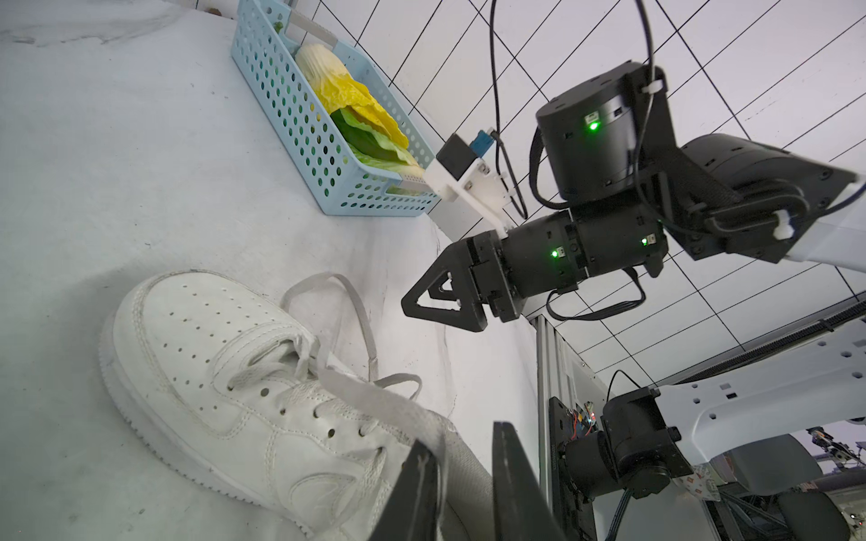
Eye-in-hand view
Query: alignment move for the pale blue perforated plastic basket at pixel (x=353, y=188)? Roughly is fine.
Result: Slide 10 cm to the left and 1 cm up.
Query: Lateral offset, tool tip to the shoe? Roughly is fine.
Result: That's 11 cm to the left.
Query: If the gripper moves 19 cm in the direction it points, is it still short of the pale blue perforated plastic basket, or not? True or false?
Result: True.
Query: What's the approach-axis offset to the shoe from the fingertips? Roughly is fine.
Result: 5 cm along the approach axis.
